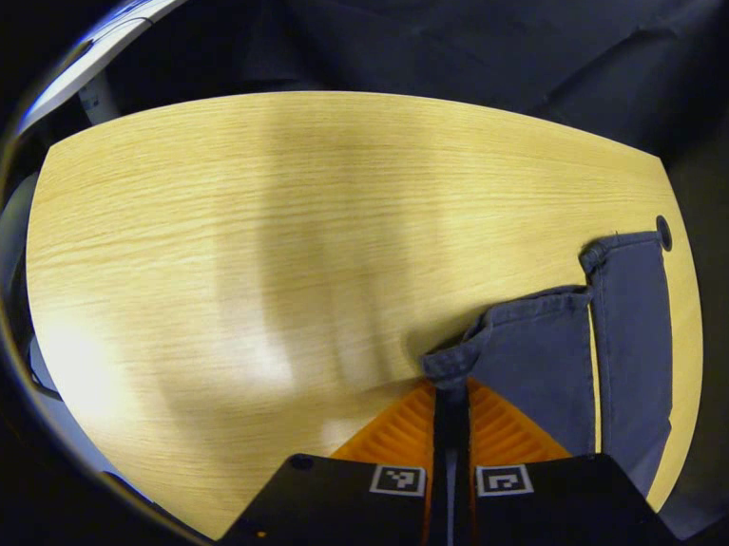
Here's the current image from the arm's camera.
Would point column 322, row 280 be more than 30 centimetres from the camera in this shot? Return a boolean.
false

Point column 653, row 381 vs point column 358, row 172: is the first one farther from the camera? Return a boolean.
true

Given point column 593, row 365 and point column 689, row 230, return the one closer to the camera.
point column 593, row 365

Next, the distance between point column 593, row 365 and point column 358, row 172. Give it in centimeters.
around 25.0 centimetres

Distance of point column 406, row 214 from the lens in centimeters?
around 17.1 centimetres

